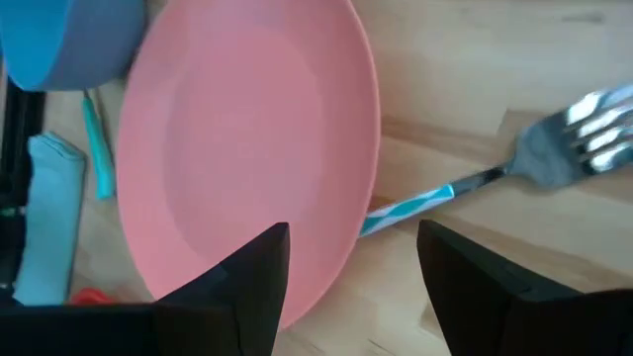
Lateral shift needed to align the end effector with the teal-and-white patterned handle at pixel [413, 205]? 3.4 cm to the right or so.
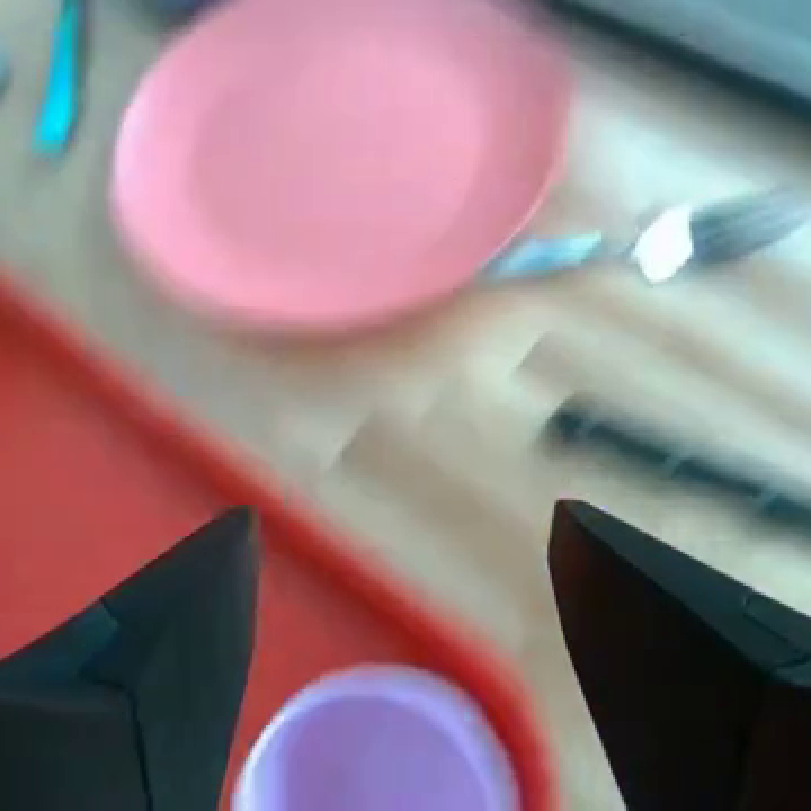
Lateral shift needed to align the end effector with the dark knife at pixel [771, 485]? 18.6 cm to the right or so.
